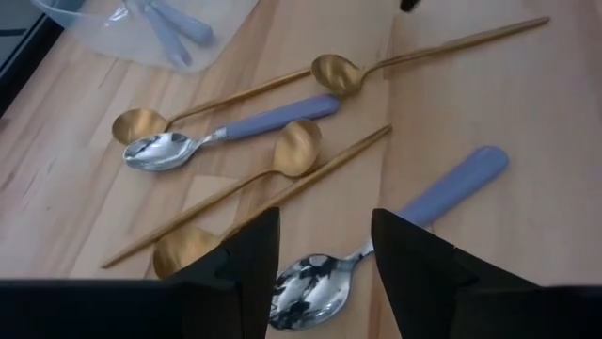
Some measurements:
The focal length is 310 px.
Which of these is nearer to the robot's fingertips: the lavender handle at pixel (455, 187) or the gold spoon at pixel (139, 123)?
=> lavender handle
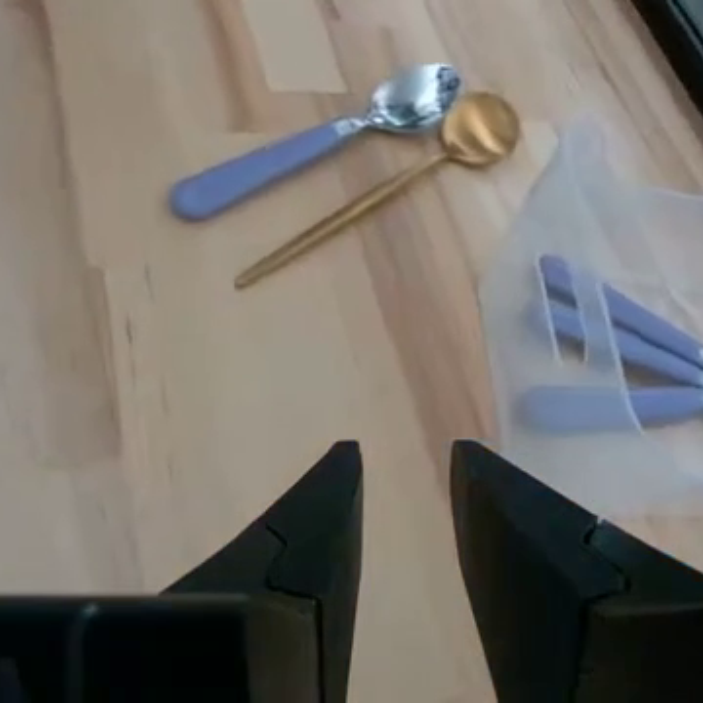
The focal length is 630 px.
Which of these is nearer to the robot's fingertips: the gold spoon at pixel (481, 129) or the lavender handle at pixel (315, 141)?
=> lavender handle
